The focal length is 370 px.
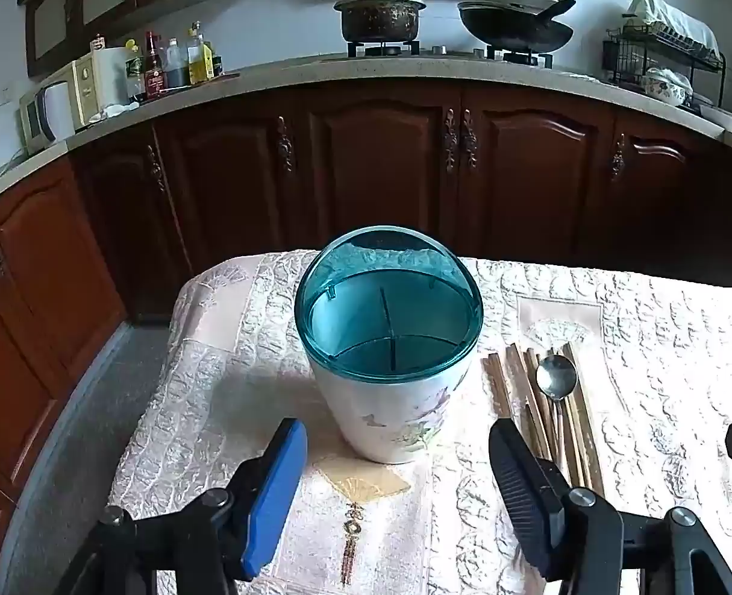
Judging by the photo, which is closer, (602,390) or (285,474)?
(285,474)

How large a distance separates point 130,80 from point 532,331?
1.477 meters

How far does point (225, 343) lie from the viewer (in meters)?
0.364

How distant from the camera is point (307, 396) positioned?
1.057 ft

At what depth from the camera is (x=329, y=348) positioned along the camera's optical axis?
257 mm

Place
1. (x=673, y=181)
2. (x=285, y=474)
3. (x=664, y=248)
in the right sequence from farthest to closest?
(x=664, y=248) > (x=673, y=181) > (x=285, y=474)

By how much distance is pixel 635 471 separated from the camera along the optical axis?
0.224 metres

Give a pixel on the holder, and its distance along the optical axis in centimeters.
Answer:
(390, 351), 24.0 centimeters

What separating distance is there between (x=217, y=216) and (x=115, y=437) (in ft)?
2.434

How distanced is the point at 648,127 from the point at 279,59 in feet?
4.149

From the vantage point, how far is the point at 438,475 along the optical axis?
25.5 cm

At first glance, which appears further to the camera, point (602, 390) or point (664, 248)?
point (664, 248)

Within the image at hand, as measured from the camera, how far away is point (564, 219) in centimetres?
88.2

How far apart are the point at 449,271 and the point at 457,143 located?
0.674 metres

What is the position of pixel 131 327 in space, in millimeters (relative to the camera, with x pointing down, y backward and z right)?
(99, -1286, -957)

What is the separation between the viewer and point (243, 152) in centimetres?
87.8

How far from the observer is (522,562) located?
0.187 m

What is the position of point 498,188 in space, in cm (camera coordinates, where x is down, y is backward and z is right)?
(-28.0, -86.6, 32.9)
